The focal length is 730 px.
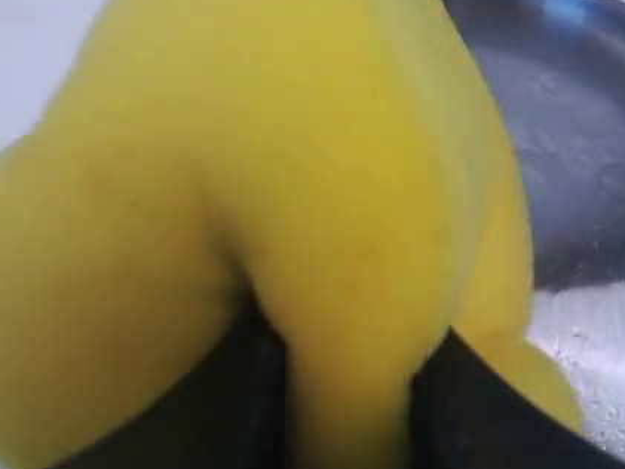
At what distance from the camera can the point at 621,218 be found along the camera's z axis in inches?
9.80

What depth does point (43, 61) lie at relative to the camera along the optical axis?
1.210 feet

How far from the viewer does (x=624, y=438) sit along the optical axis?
0.761 ft

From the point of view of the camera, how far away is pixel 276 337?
10.5cm

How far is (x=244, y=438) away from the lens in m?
0.076

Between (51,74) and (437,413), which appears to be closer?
(437,413)

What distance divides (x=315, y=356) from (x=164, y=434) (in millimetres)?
28

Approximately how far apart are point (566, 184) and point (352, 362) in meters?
0.184

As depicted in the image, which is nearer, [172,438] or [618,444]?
[172,438]

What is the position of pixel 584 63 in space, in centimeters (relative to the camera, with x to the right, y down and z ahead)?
(10.0, -6.3, 26.5)

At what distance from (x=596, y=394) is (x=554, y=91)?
4.25 inches

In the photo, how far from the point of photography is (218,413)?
0.081 m

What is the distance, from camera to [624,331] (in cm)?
24.0

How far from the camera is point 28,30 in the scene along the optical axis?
37.8 centimetres

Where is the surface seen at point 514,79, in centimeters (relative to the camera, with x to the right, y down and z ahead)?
(7.7, -5.9, 27.4)

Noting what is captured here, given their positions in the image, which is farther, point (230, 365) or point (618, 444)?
point (618, 444)

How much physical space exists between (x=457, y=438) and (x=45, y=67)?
343mm

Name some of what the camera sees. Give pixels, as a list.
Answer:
- sponge [305,208]
